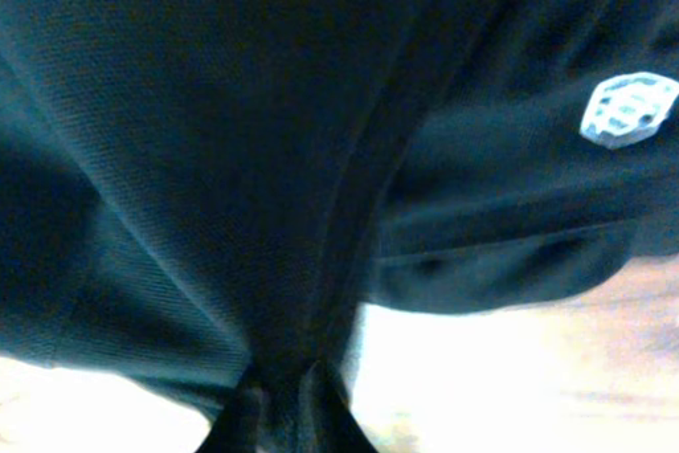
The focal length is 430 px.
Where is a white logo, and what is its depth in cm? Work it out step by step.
Pixel: (633, 98)
Edge pixels: (594, 94), (660, 123)
Apparent size = √((660 − 594)² + (123 − 94)²) = 72 px
True size ≈ 2.3 cm
Distance = focal length × true size ÷ apparent size = 430 × 2.3 ÷ 72 = 13.7 cm
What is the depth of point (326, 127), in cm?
13.5
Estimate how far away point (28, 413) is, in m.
0.283
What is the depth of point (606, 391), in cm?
20.4
